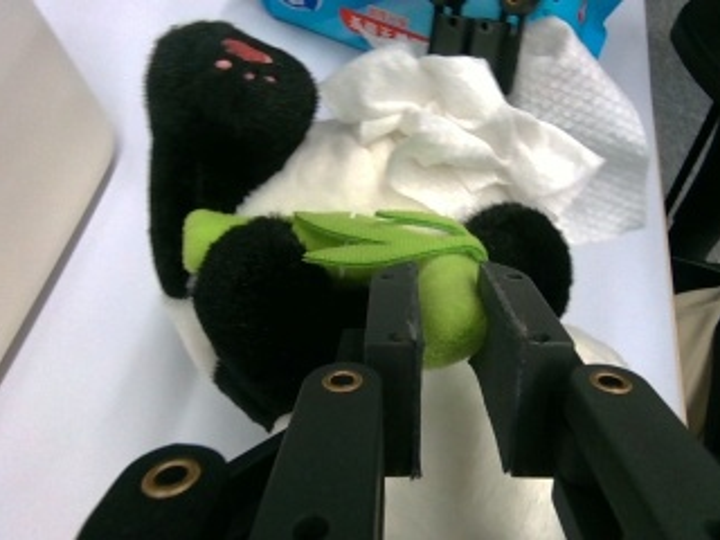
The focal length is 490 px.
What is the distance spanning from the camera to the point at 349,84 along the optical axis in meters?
0.15

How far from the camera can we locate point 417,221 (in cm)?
12.8

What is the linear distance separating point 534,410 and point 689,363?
1.128ft

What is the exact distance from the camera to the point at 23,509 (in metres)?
0.21

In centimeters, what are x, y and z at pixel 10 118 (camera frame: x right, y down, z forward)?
(-14.1, -6.2, 21.0)

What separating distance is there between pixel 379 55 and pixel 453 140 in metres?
0.04

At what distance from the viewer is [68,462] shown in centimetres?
22.2

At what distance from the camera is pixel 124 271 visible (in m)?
0.26

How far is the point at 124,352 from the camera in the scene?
242mm

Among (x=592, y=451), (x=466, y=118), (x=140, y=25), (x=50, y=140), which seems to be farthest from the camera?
(x=140, y=25)

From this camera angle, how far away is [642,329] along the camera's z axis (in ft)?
0.77

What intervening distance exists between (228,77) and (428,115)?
5.8cm

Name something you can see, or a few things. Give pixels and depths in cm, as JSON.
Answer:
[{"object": "green bamboo stalk", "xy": [437, 300], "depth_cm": 9.7}]

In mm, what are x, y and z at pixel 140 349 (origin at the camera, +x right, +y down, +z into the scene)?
(-104, 38, 242)

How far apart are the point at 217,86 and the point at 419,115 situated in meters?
0.06

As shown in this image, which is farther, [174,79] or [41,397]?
[41,397]

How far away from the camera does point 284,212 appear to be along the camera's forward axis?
0.472 feet

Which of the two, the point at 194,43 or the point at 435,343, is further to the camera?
the point at 194,43
